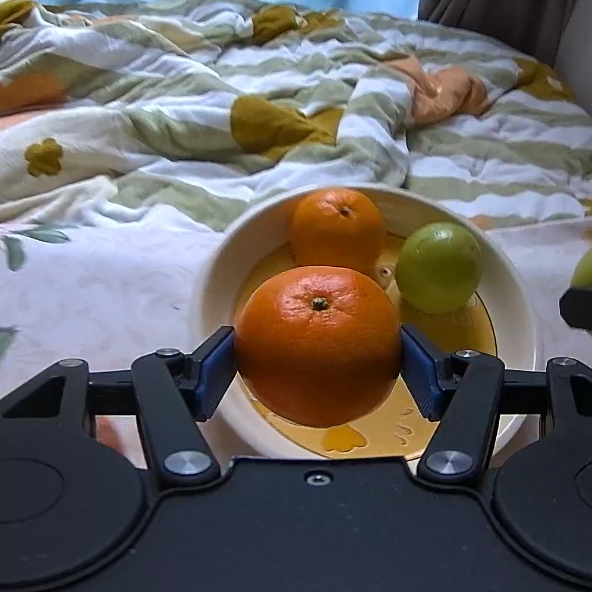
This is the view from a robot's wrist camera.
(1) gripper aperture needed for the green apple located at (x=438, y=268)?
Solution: In reality, the green apple located at (x=438, y=268) is 2.0 inches wide.
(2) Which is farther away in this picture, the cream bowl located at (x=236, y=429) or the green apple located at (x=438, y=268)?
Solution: Seen from the camera, of the cream bowl located at (x=236, y=429) and the green apple located at (x=438, y=268) the further one is the green apple.
